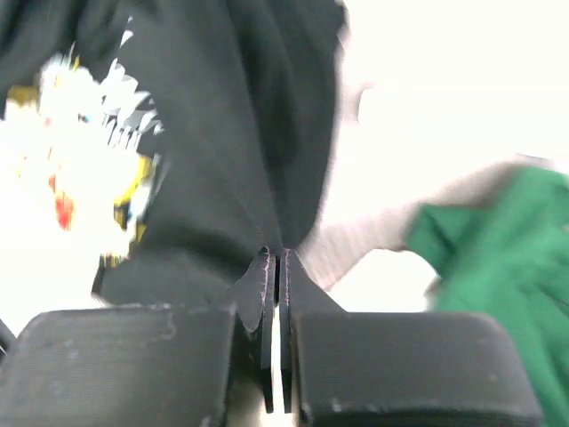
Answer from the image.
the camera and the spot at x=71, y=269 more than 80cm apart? No
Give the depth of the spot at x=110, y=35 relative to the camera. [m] Around 0.238m
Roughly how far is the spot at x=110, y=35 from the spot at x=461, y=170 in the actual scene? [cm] Around 31.9cm
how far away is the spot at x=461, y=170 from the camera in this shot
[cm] Around 33.7cm
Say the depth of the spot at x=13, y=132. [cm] Around 26.5cm
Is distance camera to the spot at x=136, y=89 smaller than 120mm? No
